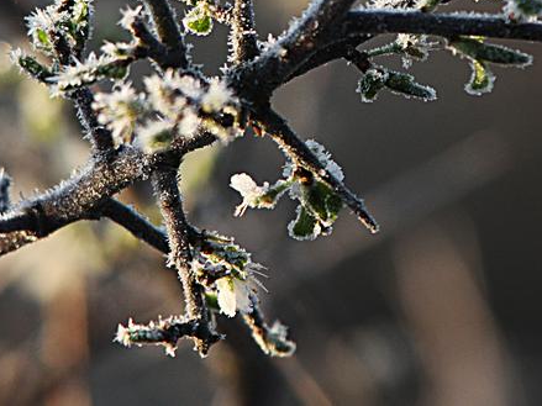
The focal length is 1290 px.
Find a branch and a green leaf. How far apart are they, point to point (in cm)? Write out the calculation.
Branch: at (182, 254), depth ≈ 16.8 cm
Green leaf: at (490, 52), depth ≈ 15.9 cm
Offset across the image ≈ 4.6 cm
Depth offset = 16.8 - 15.9 = 0.9 cm
Straight-line distance = √(offset across the image² + depth offset²) = √(4.6² + 0.9²) = 4.7 cm
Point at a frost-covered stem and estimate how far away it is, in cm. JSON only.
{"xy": [459, 27], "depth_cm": 15.6}
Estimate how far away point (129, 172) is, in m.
0.170
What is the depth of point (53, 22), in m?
0.167
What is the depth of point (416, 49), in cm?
16.6
